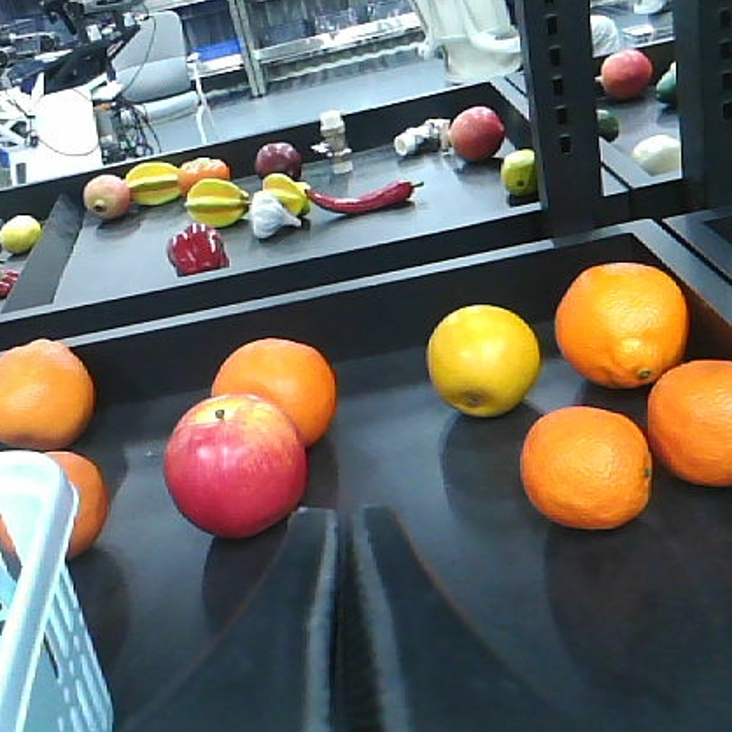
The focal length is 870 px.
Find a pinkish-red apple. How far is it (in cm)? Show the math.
Position in the image: (237, 461)
Endpoints: (203, 402), (266, 527)
Size in pixels = √((266 - 203)² + (527 - 402)²) = 140 px
Real size ≈ 9.6 cm
Depth = focal length × real size / size in pixels = 870 × 9.6 / 140 = 59.7 cm
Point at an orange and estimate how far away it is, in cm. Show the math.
Position in the image: (711, 408)
Endpoints: (712, 359), (712, 485)
Size in pixels = 485 - 359 = 126 px
Real size ≈ 7.6 cm
Depth = focal length × real size / size in pixels = 870 × 7.6 / 126 = 52.5 cm
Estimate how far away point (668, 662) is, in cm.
43.3
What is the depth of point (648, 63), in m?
1.409
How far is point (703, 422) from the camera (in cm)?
51.0
